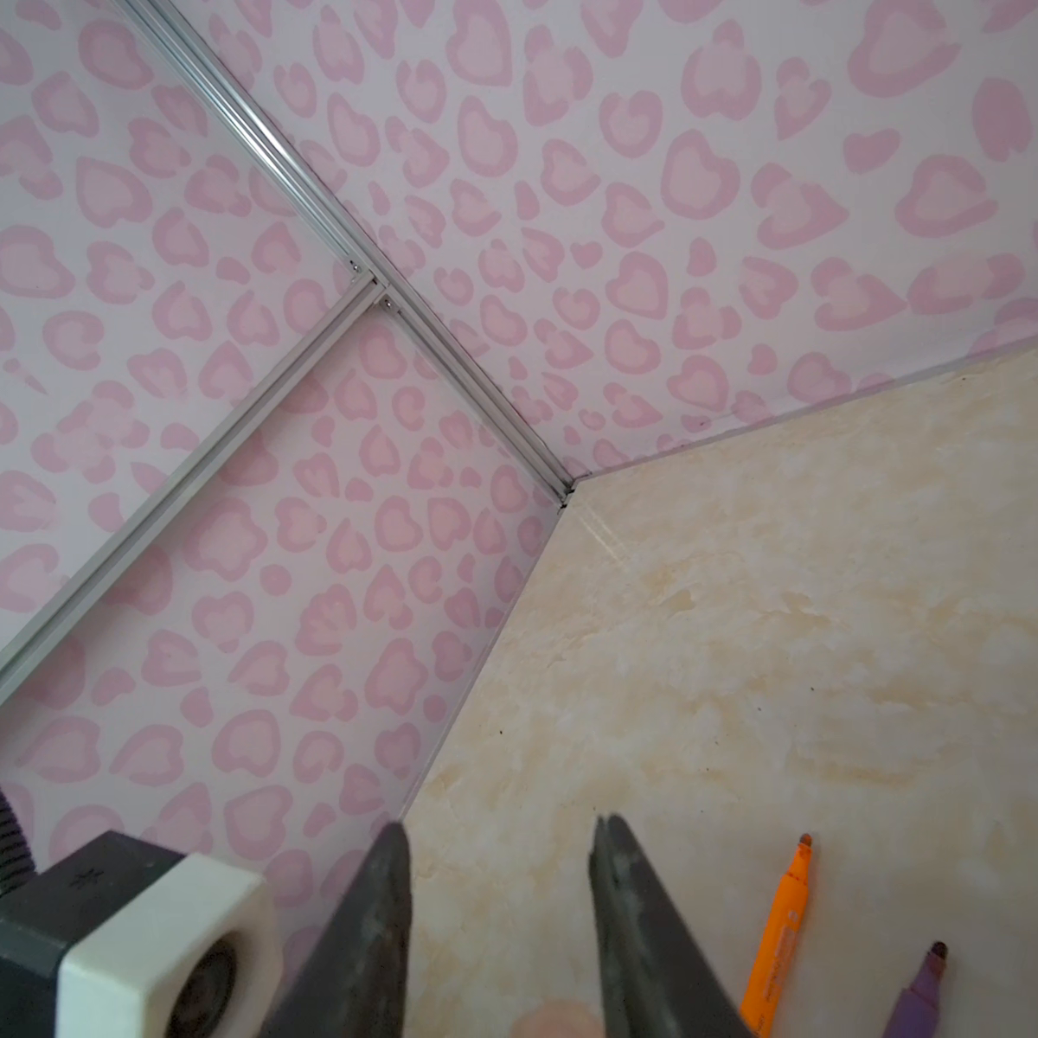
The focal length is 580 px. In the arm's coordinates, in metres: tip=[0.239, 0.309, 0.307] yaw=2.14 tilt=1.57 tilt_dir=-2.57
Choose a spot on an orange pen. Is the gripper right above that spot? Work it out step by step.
Orange pen: pixel (758, 1000)
Where the gripper would land: below the picture
Gap right in the picture ≈ -0.074 m
Gap up in the picture ≈ 0.102 m
Picture right, in the arm's axes = (cos(yaw), sin(yaw)) = (cos(2.14), sin(2.14)) = (-0.539, 0.842)
Picture up, in the arm's axes = (-sin(yaw), cos(yaw)) = (-0.842, -0.539)
Move = gap right · picture right + gap up · picture up = -0.074 · (-0.539, 0.842) + 0.102 · (-0.842, -0.539) = (-0.046, -0.117) m
Target = tip + move = (0.239, 0.309) + (-0.046, -0.117) = (0.193, 0.192) m
Distance to move = √((-0.046)² + (-0.117)²) = 0.126 m
Lined up (within 0.02 m)? 0.126 ≥ 0.02, so no
